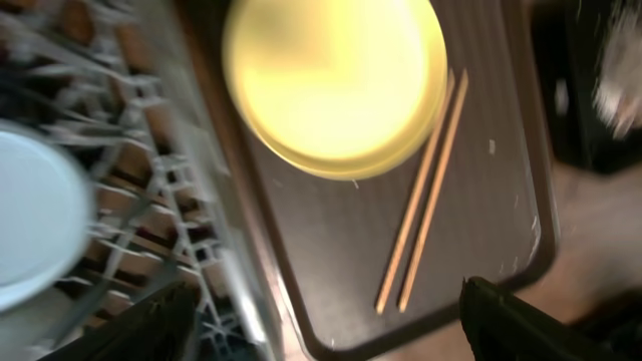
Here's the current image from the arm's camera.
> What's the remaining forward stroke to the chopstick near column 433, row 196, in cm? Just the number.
21.4
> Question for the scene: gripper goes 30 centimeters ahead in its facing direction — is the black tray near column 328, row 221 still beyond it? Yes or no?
no
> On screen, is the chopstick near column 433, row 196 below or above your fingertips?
above
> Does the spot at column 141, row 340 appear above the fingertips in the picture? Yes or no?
no
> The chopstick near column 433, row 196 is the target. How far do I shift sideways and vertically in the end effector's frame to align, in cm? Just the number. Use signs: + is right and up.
(11.0, -8.4)
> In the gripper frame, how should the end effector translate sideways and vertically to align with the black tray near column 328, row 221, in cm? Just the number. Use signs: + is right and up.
(0.5, -9.4)
